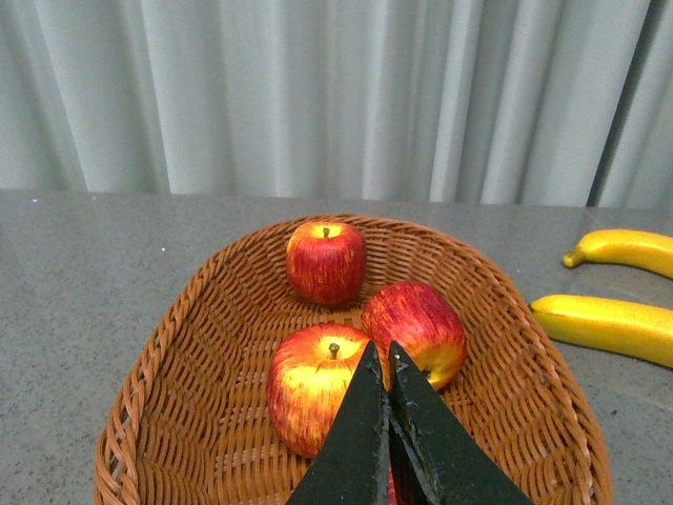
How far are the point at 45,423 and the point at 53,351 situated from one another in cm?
7.9

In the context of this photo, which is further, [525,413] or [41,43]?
[41,43]

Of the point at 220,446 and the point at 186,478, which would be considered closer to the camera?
the point at 186,478

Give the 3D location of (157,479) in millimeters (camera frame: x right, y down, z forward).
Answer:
(-84, 103, 194)

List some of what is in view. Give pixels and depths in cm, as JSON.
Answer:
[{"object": "apples", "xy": [309, 384], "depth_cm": 21.3}]

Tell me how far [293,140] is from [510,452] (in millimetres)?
497

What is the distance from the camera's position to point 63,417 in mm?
280

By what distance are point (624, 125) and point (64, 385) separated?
0.721 meters

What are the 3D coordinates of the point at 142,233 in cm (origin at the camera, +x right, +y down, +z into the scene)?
(-24.6, -3.3, 53.0)

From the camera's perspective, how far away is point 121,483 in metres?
0.177

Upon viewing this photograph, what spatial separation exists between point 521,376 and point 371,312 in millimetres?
99

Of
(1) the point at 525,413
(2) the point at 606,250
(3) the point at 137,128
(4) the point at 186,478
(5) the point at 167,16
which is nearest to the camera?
(4) the point at 186,478

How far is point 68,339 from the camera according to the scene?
0.350 metres

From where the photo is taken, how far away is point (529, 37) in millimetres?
528

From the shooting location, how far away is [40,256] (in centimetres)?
47.7

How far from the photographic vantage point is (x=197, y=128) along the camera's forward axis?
2.005ft

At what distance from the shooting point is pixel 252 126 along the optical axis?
2.032 feet

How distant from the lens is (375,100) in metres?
0.575
